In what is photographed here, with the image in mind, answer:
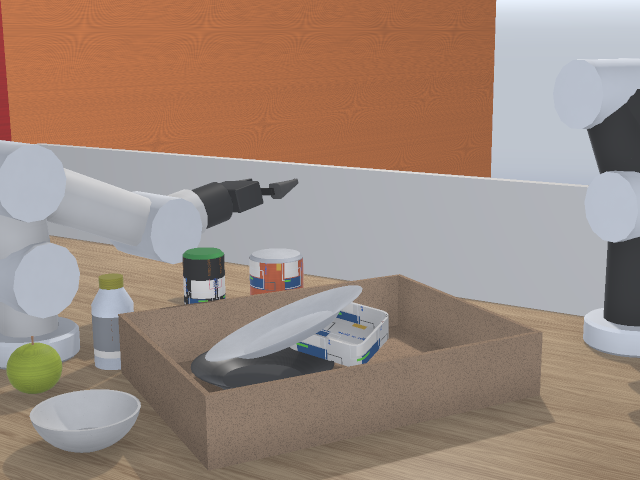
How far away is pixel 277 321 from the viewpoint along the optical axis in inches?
44.28

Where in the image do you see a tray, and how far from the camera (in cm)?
[349,336], 114.1 cm

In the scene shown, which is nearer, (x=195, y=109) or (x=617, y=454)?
(x=617, y=454)

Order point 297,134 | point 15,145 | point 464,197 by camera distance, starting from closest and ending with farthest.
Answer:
1. point 15,145
2. point 464,197
3. point 297,134

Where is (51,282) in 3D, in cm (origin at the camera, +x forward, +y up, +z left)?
(115.7, -5.3, 33.4)

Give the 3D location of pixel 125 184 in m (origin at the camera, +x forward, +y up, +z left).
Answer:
(1.926, 0.115, 0.403)

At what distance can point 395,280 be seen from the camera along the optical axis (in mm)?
1293

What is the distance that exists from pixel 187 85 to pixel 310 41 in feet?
2.770

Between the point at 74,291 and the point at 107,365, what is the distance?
0.109 meters

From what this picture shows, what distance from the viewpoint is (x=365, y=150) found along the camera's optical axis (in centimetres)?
540.5

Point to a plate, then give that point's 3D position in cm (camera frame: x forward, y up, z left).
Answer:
[284, 325], at (110.7, -10.2, 4.2)

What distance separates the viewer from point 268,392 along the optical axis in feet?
2.928

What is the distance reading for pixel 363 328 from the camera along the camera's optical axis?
45.46 inches

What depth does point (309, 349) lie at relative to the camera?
1113mm

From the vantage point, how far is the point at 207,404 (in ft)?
2.837

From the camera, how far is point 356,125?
532.1 cm

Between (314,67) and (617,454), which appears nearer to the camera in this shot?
(617,454)

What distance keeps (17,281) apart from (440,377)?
0.519m

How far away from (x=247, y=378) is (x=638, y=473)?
0.450m
